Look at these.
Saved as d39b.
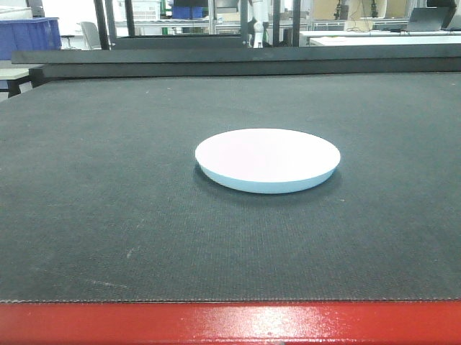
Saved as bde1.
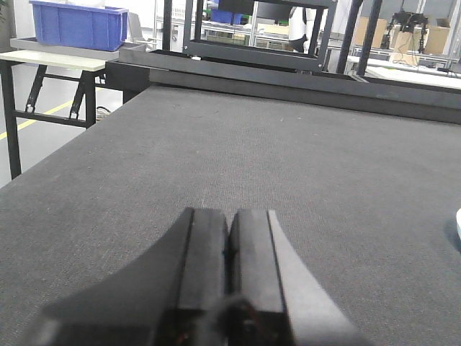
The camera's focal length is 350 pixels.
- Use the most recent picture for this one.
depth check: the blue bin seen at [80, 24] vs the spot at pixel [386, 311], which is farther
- The blue bin seen at [80, 24]
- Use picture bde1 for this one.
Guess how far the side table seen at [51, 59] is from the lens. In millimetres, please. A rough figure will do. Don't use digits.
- One thousand three hundred twenty-five millimetres
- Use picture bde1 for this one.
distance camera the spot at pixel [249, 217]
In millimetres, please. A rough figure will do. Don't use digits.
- One hundred eight millimetres
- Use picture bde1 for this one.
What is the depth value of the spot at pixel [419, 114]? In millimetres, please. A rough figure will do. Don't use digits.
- Nine hundred eighty-two millimetres
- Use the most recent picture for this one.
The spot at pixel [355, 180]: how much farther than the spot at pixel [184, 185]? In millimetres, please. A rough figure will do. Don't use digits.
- Eighty-three millimetres
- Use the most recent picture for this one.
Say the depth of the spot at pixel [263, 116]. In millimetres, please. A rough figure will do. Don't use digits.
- Eight hundred twenty-five millimetres
